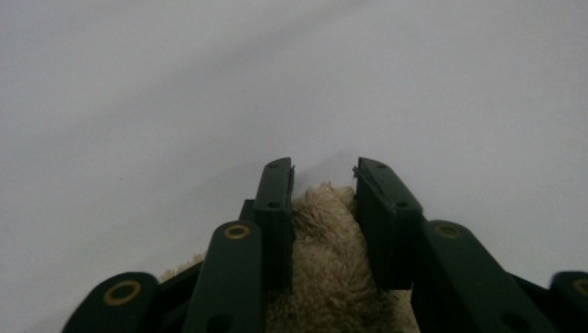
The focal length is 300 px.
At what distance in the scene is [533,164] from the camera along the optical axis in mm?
121

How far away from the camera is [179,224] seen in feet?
0.368

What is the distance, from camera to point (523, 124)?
0.417 ft

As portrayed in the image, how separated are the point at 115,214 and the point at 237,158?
5.0 centimetres

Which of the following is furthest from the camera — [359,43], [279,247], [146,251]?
[359,43]

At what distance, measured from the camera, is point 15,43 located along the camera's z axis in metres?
0.143

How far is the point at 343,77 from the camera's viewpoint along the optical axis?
0.136 meters

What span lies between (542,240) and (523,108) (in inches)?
2.23

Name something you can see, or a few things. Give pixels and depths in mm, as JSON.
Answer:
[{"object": "beige towel", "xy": [326, 264], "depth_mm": 85}]

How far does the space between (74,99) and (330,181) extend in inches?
4.63

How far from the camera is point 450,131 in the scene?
126 mm

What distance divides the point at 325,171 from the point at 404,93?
0.169 ft

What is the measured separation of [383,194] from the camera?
0.078 meters

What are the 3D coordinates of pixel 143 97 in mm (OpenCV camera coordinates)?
(-66, -30, 132)

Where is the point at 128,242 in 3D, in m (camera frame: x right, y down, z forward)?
(-0.061, 0.028, 0.110)

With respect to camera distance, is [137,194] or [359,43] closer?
[137,194]

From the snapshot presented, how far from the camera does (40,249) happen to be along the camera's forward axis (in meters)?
0.109
